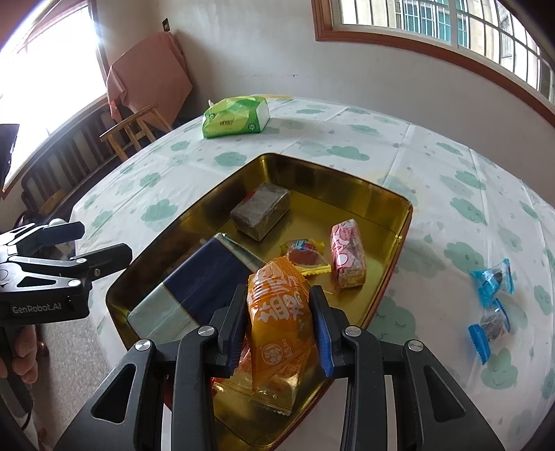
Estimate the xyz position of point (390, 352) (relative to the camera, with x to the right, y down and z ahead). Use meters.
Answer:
(0.044, 0.047, 0.067)

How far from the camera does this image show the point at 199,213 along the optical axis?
201mm

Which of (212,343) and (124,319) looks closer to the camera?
(212,343)

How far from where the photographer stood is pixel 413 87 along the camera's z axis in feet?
2.335

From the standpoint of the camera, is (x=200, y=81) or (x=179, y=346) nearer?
(x=179, y=346)

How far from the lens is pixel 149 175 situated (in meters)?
0.360

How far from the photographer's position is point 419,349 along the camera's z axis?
0.060 meters

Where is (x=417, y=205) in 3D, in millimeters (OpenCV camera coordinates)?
(175, -37, 227)

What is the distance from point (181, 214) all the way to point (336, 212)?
16.2 centimetres

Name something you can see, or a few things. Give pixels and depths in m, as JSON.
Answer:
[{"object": "orange snack packet", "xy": [279, 312], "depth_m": 0.094}, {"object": "grey block", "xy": [261, 210], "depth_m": 0.207}, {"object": "gold tin tray", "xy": [350, 180], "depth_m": 0.196}, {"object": "pink packet", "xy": [348, 254], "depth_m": 0.158}]

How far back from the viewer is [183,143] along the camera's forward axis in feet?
1.426

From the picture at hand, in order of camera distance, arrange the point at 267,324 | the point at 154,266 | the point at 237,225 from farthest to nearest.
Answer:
the point at 237,225 > the point at 154,266 > the point at 267,324

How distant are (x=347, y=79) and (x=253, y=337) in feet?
4.274

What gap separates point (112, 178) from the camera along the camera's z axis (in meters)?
0.405

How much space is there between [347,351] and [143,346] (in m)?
0.079

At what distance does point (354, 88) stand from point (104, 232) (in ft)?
4.178

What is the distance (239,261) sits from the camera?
0.542 ft

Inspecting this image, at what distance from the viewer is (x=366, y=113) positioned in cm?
44.2
